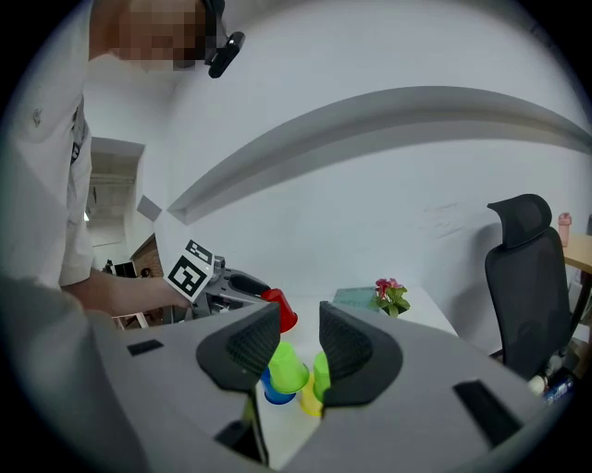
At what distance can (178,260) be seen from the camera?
0.172 metres

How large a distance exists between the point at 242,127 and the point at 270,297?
25.66 inches

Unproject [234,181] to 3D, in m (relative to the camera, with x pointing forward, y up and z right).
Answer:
(0.733, 0.309, -0.375)

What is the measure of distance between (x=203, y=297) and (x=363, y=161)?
0.643 metres

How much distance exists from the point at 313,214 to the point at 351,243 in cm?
20.2

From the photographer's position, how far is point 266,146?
543mm

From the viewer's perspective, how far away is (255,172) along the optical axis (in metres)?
0.671

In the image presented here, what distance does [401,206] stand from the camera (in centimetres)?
46.0

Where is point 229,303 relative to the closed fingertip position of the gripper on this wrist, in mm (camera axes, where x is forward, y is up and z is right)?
(111, -68, -116)

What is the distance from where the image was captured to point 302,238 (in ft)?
2.061

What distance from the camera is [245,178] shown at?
701 mm

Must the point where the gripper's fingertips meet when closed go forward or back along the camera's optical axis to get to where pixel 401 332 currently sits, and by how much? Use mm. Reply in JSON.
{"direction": "back", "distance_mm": 52}

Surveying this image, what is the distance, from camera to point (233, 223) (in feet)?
2.534

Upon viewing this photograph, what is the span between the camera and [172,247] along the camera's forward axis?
0.890 metres

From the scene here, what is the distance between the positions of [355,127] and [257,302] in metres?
0.688

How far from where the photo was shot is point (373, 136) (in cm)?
45.6

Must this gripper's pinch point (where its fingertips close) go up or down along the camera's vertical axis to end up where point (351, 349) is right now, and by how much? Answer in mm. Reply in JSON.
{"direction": "down", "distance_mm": 17}

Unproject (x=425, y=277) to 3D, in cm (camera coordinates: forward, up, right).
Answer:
(44.9, -17.5, 51.4)

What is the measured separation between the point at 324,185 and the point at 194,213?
98.6cm

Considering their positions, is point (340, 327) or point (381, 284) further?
point (381, 284)

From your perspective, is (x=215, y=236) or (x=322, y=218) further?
(x=215, y=236)

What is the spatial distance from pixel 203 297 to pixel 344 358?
0.226 metres

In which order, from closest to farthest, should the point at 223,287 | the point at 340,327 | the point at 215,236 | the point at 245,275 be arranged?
the point at 340,327
the point at 223,287
the point at 245,275
the point at 215,236

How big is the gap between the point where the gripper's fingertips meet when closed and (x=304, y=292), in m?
0.601

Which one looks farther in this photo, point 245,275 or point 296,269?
point 296,269

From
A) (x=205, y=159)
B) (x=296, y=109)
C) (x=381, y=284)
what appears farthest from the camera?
(x=205, y=159)

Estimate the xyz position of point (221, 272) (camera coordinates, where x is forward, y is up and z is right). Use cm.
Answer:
(25.1, -7.3, -15.5)
